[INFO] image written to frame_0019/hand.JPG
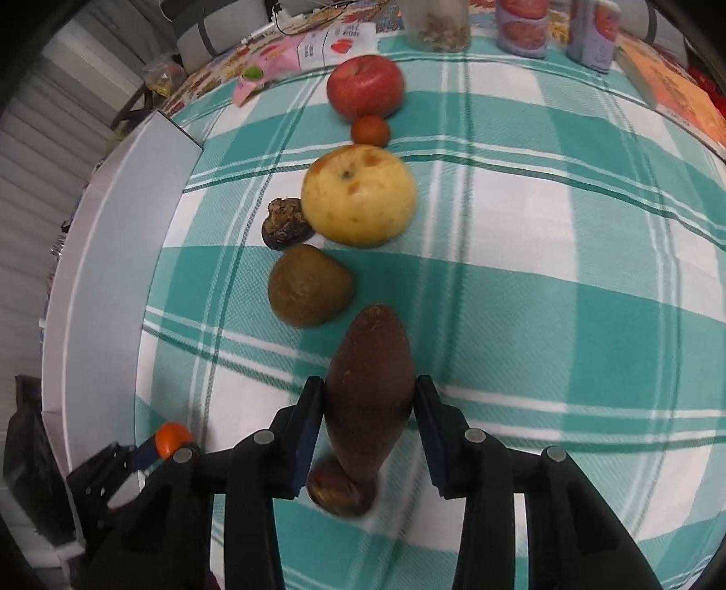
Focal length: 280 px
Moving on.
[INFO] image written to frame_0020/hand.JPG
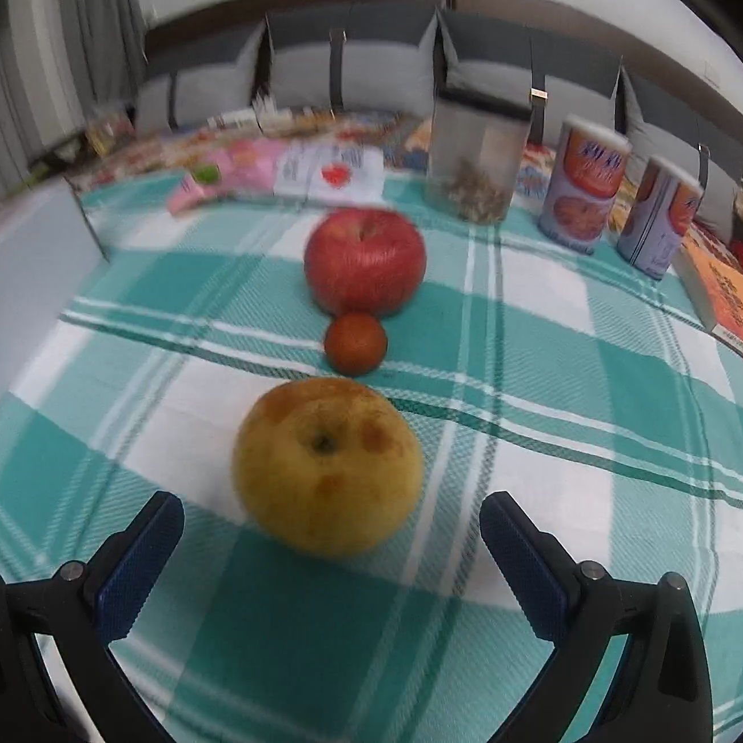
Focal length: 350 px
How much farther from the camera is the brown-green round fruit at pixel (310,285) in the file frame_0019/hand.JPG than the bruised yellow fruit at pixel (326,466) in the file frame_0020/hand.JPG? 4.2 centimetres.
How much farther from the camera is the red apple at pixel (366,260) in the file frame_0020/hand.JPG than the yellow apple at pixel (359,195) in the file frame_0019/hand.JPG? 2.7 centimetres.
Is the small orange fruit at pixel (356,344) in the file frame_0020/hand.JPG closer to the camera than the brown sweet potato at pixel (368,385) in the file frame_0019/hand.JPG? No.
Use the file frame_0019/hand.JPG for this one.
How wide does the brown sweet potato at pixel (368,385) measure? 3.5 centimetres.
